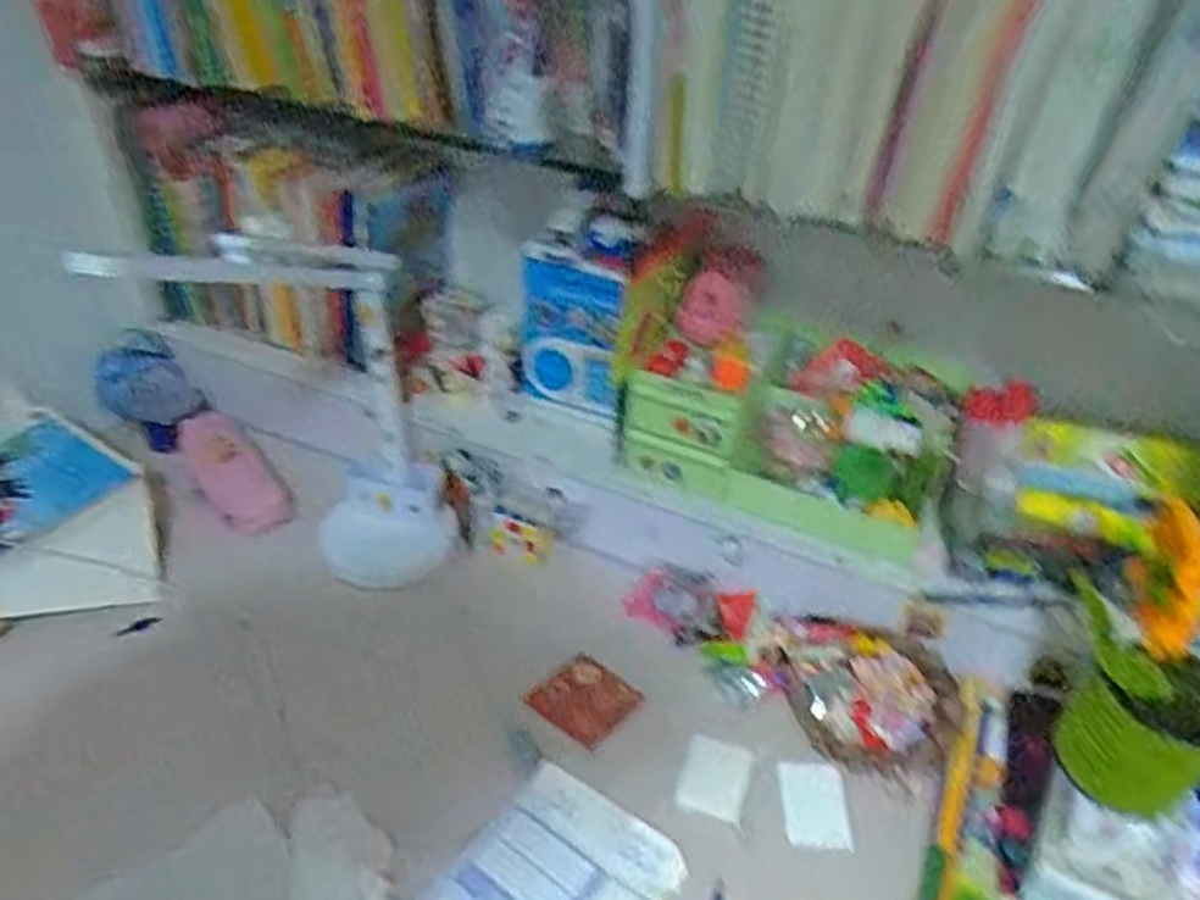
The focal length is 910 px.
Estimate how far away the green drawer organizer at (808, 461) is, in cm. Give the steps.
Opposite edges: (630, 372), (944, 482)
True size ≈ 31.5 cm
Size in the image = √((944 − 630)² + (482 − 372)²) = 333 px
Distance = focal length × true size ÷ size in the image = 910 × 31.5 ÷ 333 = 86.1 cm
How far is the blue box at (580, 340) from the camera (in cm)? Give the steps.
Opposite edges: (576, 253), (564, 405)
True size ≈ 14.8 cm
Size in the image = √((576 − 564)² + (405 − 253)²) = 152 px
Distance = focal length × true size ÷ size in the image = 910 × 14.8 ÷ 152 = 88.6 cm
